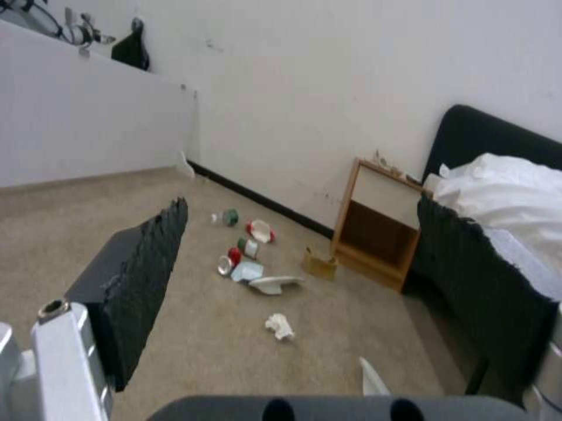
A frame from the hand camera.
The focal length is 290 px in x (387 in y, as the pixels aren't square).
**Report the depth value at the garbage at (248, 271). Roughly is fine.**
It's roughly 1.1 m from the lens.

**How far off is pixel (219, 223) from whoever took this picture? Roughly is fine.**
Depth: 1.4 m.

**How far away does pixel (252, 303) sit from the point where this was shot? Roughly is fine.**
Pixel (252, 303) sits about 1.0 m away.

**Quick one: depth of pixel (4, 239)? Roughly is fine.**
It's roughly 0.8 m from the lens.

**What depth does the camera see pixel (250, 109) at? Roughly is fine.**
About 1.9 m from the camera.

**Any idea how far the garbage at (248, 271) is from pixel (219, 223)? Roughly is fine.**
0.4 m

